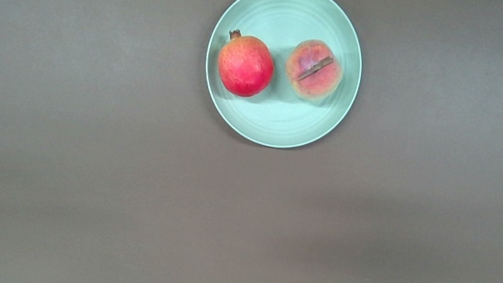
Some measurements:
Q1. Across, is the fruit @ (246,68) bigger than 14 centimetres?
A1. no

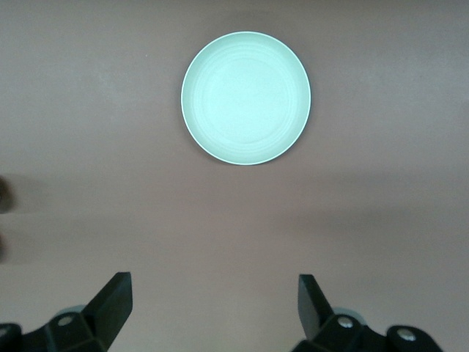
Q2. Across, is the pale green plate bigger than 31 centimetres?
A2. no

